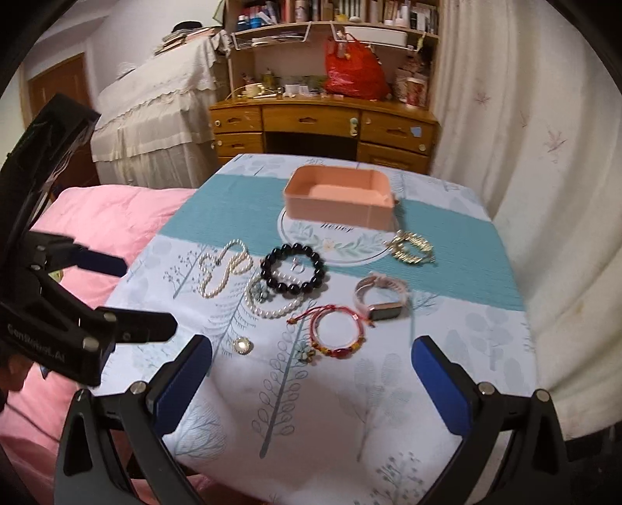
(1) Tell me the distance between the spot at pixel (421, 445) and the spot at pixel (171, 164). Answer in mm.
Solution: Around 1716 mm.
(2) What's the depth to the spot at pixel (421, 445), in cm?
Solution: Around 17.1 cm.
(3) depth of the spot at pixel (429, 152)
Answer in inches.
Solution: Around 35.6 in.
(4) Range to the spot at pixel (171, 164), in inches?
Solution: Around 49.3 in.
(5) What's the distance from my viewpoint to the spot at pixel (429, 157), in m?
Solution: Around 0.924 m.
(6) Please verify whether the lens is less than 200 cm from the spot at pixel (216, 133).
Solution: Yes.
